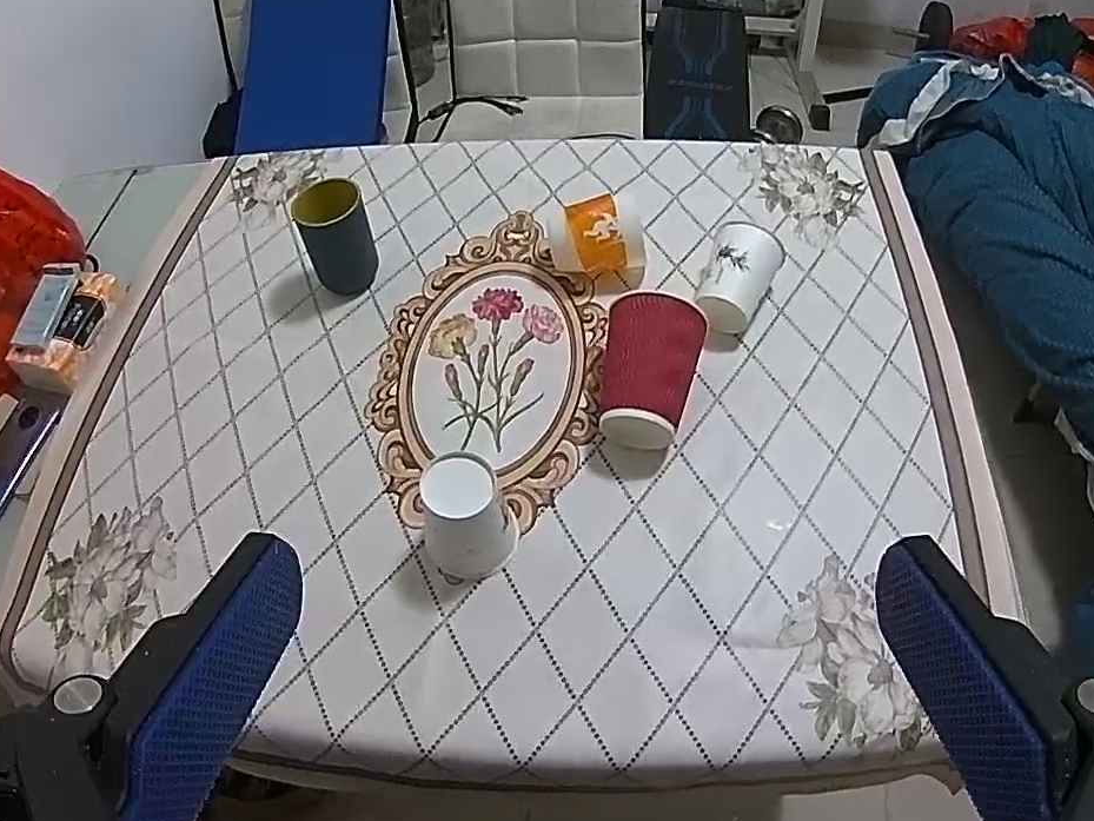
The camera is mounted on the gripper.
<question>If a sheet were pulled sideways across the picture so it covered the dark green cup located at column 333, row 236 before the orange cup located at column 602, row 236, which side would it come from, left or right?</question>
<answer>left</answer>
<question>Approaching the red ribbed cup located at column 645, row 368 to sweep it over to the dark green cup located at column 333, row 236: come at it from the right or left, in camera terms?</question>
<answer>right</answer>
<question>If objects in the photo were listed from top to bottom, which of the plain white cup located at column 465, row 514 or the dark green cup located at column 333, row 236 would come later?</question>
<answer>the plain white cup</answer>
